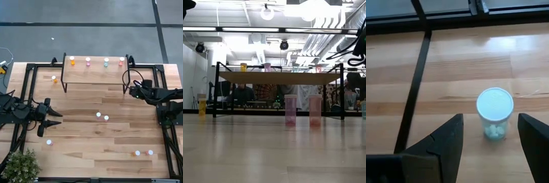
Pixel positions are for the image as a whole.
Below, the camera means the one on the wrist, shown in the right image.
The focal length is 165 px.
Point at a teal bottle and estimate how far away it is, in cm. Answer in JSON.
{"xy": [494, 113], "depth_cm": 11.4}
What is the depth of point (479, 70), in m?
0.212
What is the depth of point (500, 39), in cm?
23.6
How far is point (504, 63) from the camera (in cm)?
21.4
